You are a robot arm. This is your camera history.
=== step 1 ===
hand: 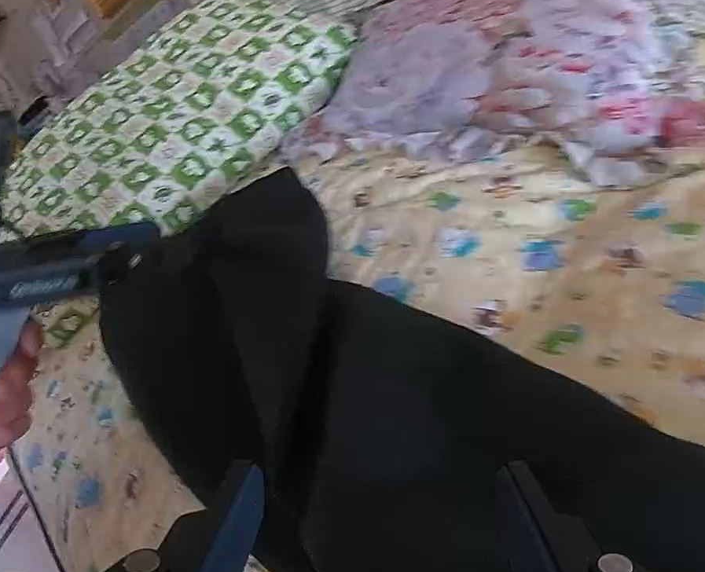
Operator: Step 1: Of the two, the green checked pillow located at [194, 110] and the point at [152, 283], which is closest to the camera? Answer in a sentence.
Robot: The nearer one is the point at [152, 283].
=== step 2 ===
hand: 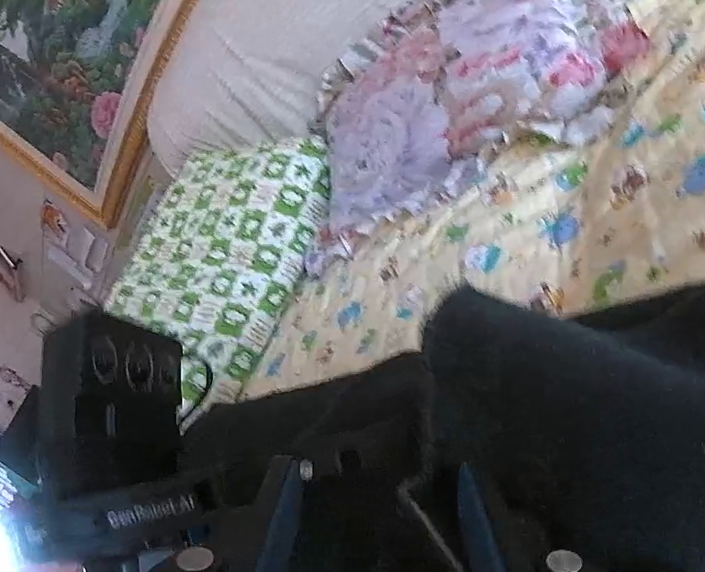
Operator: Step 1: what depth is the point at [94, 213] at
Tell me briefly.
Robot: Somewhere near 518 mm.
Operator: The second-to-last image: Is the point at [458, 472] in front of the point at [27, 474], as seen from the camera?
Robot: yes
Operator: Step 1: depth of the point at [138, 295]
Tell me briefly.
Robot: Looks like 408 mm.
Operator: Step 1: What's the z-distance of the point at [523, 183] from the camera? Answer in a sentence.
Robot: It's 361 mm away.
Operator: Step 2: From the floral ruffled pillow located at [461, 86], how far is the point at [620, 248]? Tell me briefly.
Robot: 260 mm
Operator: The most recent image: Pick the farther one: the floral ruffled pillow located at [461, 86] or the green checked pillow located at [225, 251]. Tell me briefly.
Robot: The green checked pillow, I'd say.
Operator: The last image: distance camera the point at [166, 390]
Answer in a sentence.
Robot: It's roughly 240 mm from the lens.
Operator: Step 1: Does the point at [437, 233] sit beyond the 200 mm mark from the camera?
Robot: yes
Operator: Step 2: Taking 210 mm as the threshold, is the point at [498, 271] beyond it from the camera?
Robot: yes
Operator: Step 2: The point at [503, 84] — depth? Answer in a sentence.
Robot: It's 394 mm away.
